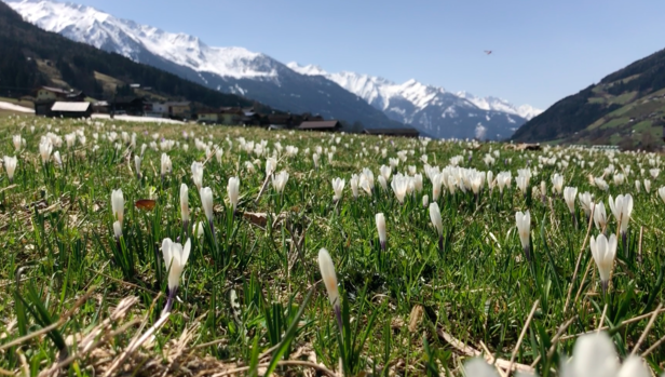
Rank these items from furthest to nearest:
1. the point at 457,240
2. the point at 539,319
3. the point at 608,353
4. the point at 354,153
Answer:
the point at 354,153 > the point at 457,240 > the point at 539,319 > the point at 608,353

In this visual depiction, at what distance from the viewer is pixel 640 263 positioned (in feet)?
7.83

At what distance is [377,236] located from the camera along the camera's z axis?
3.08 meters

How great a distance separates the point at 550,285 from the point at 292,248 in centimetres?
140

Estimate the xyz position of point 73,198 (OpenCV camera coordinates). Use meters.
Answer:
(-2.18, 0.08, 3.75)

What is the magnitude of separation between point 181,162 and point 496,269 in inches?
204

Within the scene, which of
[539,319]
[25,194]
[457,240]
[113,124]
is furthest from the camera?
[113,124]

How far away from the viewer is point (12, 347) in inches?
58.2

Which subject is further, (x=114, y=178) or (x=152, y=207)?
(x=114, y=178)

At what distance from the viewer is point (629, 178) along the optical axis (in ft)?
25.4

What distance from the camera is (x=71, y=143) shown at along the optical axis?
21.1ft

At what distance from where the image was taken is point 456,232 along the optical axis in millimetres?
3335

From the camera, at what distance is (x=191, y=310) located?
2060mm

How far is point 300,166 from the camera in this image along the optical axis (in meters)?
6.76

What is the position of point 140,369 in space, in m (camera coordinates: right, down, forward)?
(-0.61, 0.58, 1.43)

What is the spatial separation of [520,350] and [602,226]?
3.96 ft

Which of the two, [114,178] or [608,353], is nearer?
[608,353]

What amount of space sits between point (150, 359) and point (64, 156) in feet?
17.8

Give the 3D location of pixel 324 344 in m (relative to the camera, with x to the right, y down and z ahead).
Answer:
(-0.03, 0.61, 1.75)

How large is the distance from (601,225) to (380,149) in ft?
31.5

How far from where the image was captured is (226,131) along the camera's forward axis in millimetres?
17812

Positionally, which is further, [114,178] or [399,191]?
[114,178]

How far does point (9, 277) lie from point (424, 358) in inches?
78.7
